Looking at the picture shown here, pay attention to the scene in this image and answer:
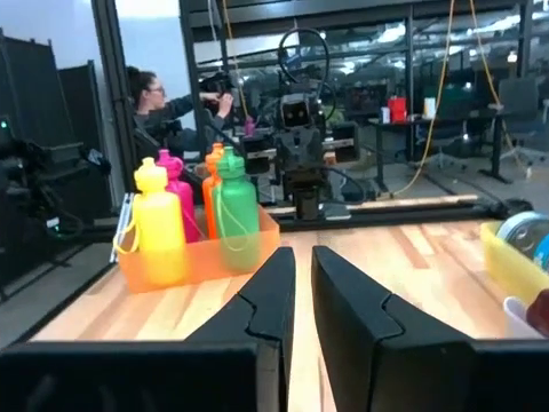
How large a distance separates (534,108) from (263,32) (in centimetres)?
301.5

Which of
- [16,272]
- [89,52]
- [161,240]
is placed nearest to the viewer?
[161,240]

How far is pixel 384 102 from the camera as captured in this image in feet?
13.773

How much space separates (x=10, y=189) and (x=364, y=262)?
0.697 m

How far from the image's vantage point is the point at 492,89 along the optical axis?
4175 millimetres

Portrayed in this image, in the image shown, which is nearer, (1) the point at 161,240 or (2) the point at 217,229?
(1) the point at 161,240

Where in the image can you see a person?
(157,97)

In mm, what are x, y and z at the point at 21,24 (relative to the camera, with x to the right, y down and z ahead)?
(-2106, -1508, 3035)

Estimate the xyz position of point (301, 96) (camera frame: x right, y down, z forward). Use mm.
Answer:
(44, -178, 602)

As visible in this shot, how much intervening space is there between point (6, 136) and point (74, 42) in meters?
3.404

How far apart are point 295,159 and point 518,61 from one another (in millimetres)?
4833

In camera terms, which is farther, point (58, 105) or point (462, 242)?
point (58, 105)

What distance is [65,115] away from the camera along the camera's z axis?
3.413 metres

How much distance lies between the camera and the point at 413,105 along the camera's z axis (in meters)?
3.963

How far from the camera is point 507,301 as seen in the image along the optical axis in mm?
311

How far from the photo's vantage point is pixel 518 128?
4172mm

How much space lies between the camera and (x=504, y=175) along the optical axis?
416.1 centimetres

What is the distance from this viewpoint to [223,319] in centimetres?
6.4
